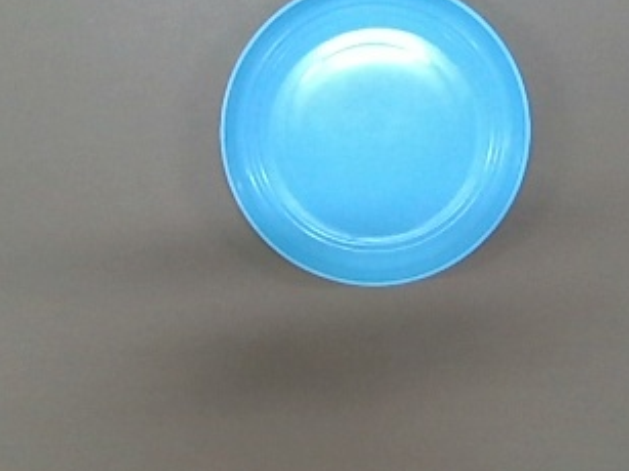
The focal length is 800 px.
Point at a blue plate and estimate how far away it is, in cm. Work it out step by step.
Pixel: (373, 113)
Opposite edges: (222, 132), (529, 132)
Size in pixels = 529 - 222 = 307 px
Physical size ~ 19.7 cm
Depth = focal length * physical size / size in pixels = 800 * 19.7 / 307 = 51.3 cm
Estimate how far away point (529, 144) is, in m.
0.506
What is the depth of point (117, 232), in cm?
54.3
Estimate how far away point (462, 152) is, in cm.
52.7
